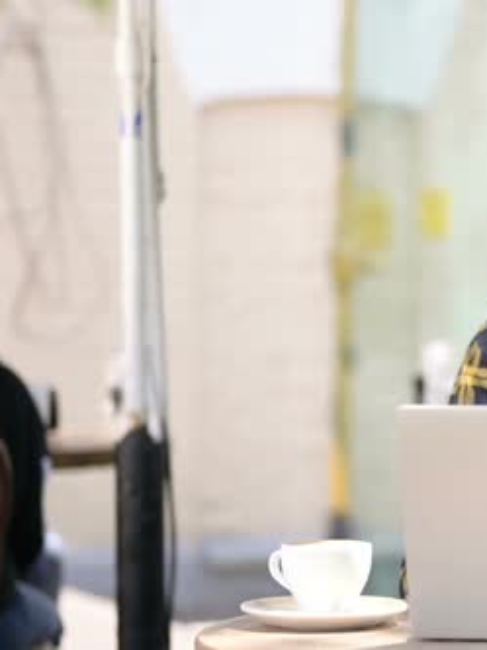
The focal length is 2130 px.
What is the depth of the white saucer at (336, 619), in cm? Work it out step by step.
Edges: (242, 612), (407, 610)
Physical size ≈ 16.4 cm
Size in pixels = √((407 - 242)² + (612 - 610)²) = 165 px
Depth = focal length × physical size / size in pixels = 2130 × 16.4 / 165 = 211.7 cm
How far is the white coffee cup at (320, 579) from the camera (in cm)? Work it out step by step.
Edges: (268, 568), (371, 568)
Physical size ≈ 10.4 cm
Size in pixels = 371 - 268 = 103 px
Depth = focal length × physical size / size in pixels = 2130 × 10.4 / 103 = 215.1 cm
